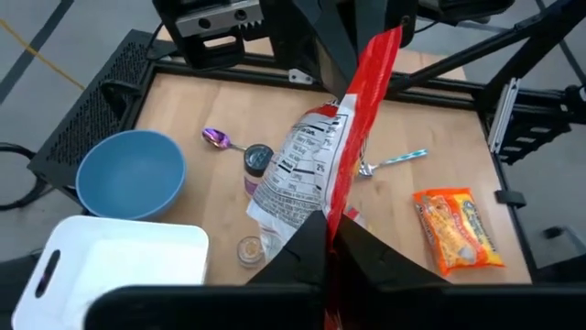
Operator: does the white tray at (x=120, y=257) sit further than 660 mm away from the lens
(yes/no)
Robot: No.
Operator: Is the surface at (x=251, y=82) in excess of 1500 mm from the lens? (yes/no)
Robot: No.
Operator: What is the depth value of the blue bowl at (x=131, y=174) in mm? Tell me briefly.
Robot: The blue bowl at (x=131, y=174) sits 482 mm from the camera.
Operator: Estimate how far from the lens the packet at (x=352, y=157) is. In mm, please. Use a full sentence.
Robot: Relative to the camera, the packet at (x=352, y=157) sits at a depth of 92 mm.
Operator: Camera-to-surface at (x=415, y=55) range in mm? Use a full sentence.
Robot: The surface at (x=415, y=55) appears at a camera distance of 737 mm.
